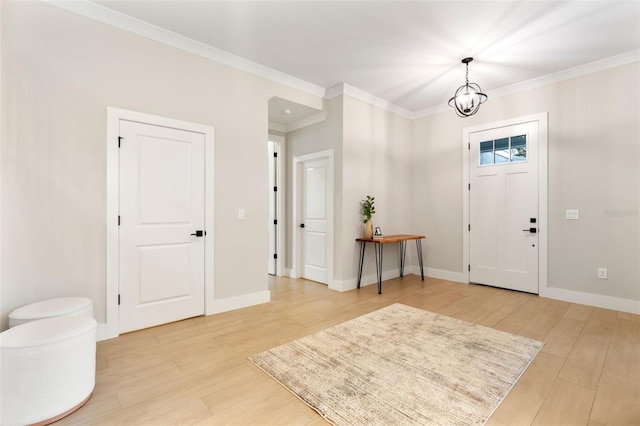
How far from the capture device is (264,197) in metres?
3.94

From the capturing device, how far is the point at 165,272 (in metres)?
3.17

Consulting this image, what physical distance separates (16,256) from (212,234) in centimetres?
160

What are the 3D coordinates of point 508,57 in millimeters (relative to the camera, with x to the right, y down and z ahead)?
(2260, -1864, 3598)

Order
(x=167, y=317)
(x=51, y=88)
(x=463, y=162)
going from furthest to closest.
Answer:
1. (x=463, y=162)
2. (x=167, y=317)
3. (x=51, y=88)

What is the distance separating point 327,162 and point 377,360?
10.5 feet

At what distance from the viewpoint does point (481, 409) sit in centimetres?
180

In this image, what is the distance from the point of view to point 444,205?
5309mm

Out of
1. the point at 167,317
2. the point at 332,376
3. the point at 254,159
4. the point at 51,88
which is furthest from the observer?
the point at 254,159

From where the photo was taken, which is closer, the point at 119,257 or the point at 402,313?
the point at 119,257

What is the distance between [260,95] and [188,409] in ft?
11.3

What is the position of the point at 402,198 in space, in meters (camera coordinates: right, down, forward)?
(1.54, -0.27, 5.59)

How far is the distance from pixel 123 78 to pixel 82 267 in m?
1.81

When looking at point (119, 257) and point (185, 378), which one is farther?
point (119, 257)

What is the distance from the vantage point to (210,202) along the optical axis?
136 inches

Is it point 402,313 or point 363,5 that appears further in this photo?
point 402,313

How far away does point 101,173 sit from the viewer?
2.78m

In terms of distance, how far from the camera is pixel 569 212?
3.98m

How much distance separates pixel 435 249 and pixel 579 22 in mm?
3585

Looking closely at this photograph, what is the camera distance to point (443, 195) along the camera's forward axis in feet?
17.4

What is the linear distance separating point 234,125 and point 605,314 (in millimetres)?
4908

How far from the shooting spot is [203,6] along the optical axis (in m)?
2.72

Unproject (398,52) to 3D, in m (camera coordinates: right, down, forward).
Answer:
(0.92, -1.87, 3.50)
